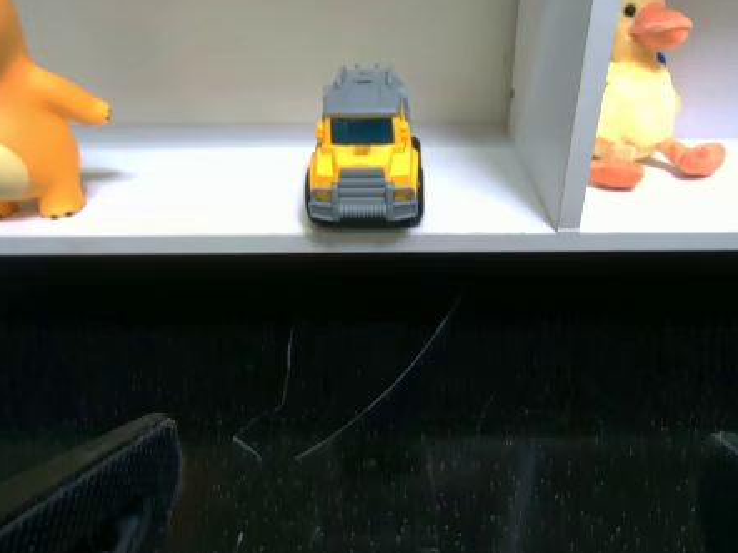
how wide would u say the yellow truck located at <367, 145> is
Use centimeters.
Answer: 5.4
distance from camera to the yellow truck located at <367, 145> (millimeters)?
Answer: 282
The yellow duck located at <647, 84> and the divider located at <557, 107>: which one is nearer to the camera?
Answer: divider
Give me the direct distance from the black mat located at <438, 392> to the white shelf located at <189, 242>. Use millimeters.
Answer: 166
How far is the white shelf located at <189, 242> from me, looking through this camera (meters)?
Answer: 0.296
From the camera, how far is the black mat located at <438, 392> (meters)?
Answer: 0.324
